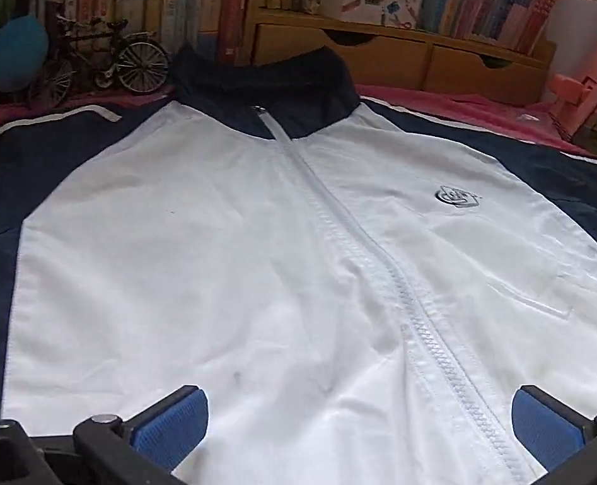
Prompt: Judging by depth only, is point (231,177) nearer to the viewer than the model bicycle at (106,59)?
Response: yes

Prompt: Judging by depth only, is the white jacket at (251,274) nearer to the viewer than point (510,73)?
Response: yes

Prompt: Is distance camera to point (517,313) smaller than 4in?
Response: no

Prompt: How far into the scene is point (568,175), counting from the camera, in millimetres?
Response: about 404mm

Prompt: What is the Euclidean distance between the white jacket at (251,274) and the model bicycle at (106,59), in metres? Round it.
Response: about 0.36m

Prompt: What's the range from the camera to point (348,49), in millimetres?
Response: about 534mm

